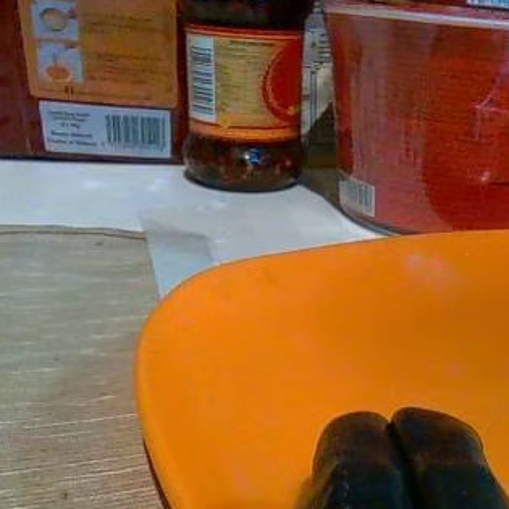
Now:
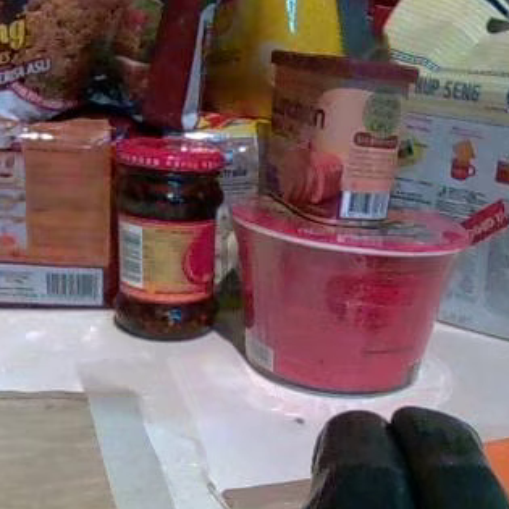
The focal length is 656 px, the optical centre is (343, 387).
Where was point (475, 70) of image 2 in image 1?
out of view
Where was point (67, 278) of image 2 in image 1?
[129, 122]
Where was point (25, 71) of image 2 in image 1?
out of view
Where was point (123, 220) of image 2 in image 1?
[191, 33]
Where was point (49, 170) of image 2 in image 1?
out of view
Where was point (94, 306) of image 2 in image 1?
[162, 159]
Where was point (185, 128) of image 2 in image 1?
out of view
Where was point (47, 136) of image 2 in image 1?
out of view
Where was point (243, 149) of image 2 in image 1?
out of view
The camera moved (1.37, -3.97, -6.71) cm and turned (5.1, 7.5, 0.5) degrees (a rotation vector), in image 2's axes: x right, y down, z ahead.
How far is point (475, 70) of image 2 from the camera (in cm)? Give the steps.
Same point in image 1: out of view, so can't triangulate
Depth by eye ≈ 39.6 cm
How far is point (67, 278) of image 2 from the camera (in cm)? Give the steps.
Same point in image 1: (129, 122)
Lens distortion: small
Without the rotation = (129, 122) rotated by (-5.1, -7.5, -0.5) degrees = (36, 178)
Shift in y = 178 - 278 = -100 px
Pixels from centre = 178 - 387 = -209 px
Depth = (focal length · move down - pixels from centre · move ahead) / shift = (656 · (-3.97) - (-209) · (-6.71)) / (-100) = (-2604.32 - 1402.39) / (-100) = -4006.71 / (-100) = 40.1 cm
